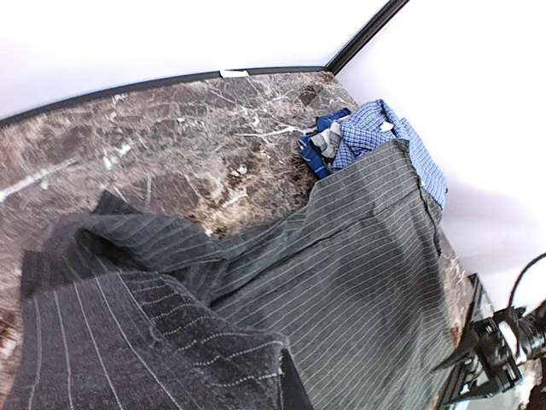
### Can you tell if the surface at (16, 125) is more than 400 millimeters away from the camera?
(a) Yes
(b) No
b

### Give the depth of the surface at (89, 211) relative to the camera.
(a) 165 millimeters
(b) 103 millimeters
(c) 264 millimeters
c

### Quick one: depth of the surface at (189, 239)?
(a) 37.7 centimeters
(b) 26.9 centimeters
b

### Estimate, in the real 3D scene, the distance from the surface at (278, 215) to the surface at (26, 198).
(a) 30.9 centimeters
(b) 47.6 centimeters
a

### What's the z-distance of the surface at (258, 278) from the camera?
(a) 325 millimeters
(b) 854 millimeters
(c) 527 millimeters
a

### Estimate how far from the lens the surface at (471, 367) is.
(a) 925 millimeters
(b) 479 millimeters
b

